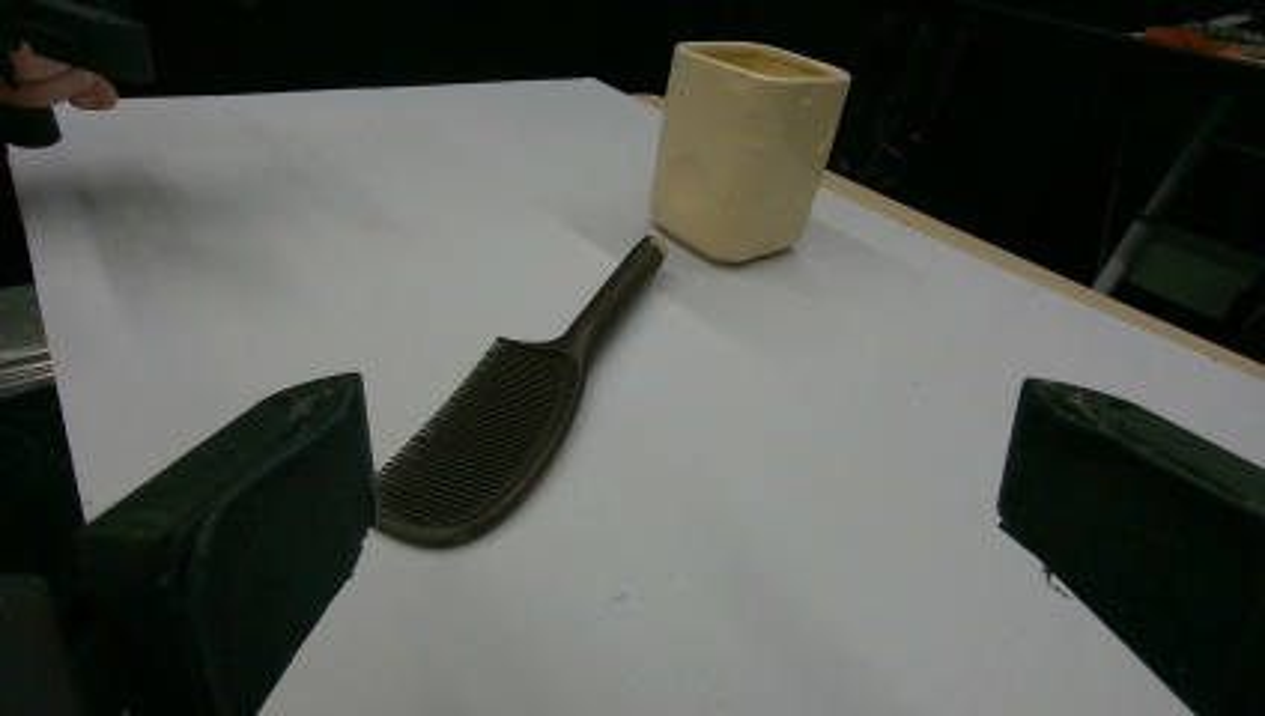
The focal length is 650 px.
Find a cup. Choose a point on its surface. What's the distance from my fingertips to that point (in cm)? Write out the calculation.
Where the fingertips would meet: at (682, 395), depth: about 11.2 cm
Cup: at (753, 108), depth: about 33.0 cm
Ahead = object depth - fingertip depth = 33.0 - 11.2 = 21.8 cm
Right of the fingertips: about 5.3 cm
Down from the fingertips: about -13.3 cm
Straight-line distance = sqrt(ahead^2 + right^2 + down^2) = sqrt(21.8^2 + 5.3^2 + (-13.3)^2) = 26.1 cm
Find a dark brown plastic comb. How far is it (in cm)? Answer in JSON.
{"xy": [463, 472], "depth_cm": 22.6}
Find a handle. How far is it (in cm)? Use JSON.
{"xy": [613, 299], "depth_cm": 31.3}
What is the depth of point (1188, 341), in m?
0.40
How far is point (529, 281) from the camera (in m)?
0.35
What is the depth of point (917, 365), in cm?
33.1
